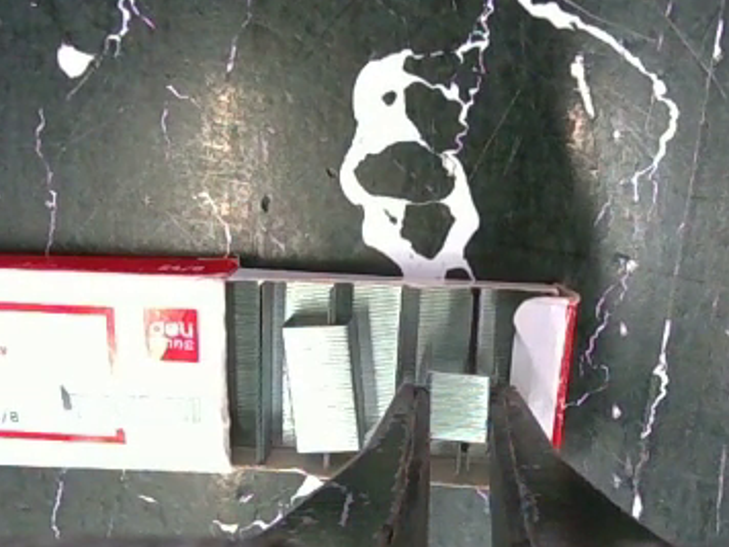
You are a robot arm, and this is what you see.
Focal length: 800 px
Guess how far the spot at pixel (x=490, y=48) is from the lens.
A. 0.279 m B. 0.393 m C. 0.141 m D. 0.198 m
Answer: C. 0.141 m
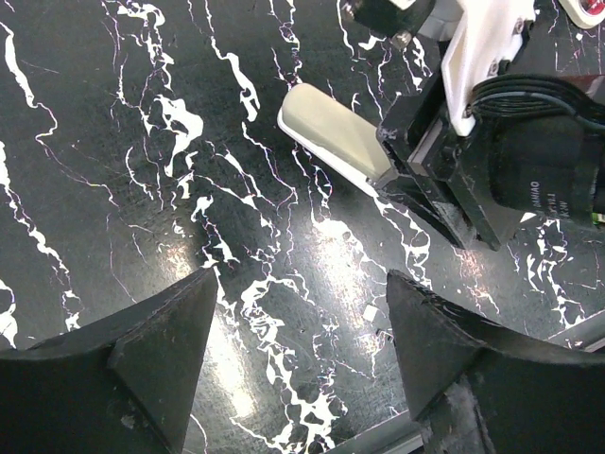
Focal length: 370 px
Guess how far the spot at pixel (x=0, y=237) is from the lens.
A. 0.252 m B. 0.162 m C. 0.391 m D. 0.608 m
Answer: A. 0.252 m
